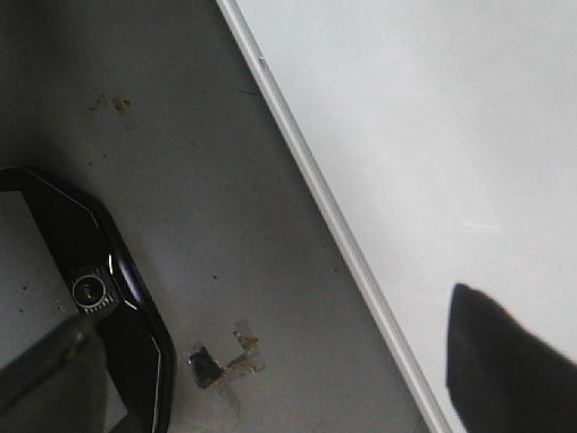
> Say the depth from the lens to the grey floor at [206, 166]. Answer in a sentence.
In camera coordinates, the grey floor at [206, 166] has a depth of 1.081 meters.
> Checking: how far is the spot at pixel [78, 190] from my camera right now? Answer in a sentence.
The distance from the camera to the spot at pixel [78, 190] comes out to 1.007 meters.
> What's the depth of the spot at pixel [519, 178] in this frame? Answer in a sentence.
The distance between the lens and the spot at pixel [519, 178] is 0.319 meters.
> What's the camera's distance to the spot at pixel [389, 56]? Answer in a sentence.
The range from the camera to the spot at pixel [389, 56] is 0.353 meters.
